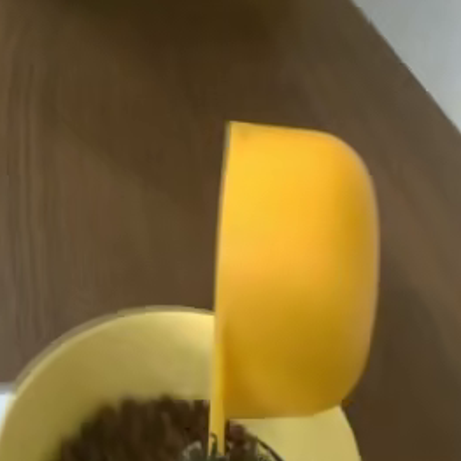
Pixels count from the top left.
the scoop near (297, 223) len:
53 mm
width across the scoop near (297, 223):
29 mm
